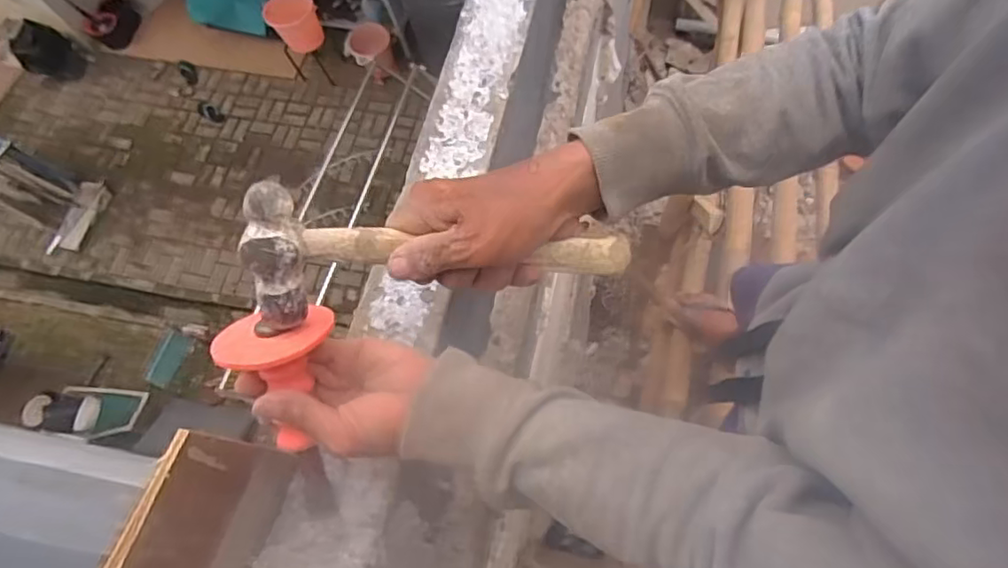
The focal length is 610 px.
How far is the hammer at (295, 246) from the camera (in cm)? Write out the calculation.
Opposite edges: (255, 306), (628, 241)
Real size across the view: about 25.2 cm
Size in the image = sqrt((628 - 255)^2 + (306 - 241)^2) = 379 px
Distance from the camera = focal length * real size / size in the image = 610 * 25.2 / 379 = 40.6 cm
